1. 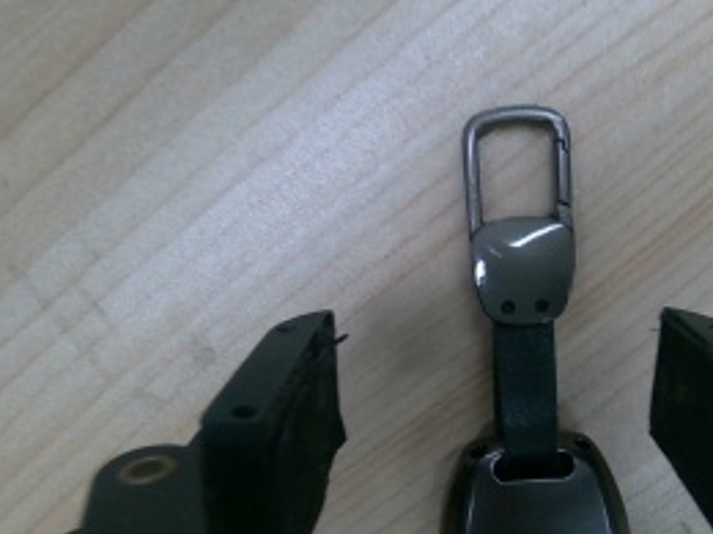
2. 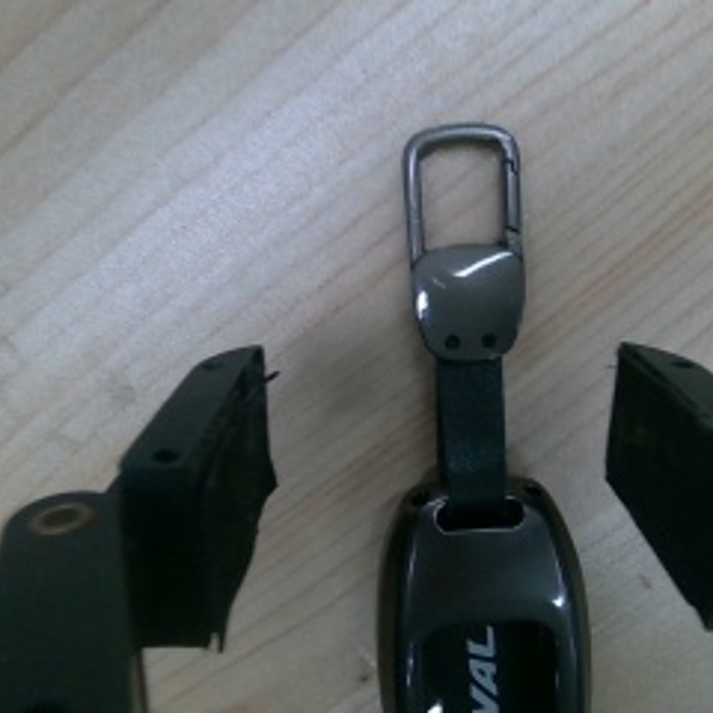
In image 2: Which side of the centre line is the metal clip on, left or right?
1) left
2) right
2)
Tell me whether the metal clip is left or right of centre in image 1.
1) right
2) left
1)
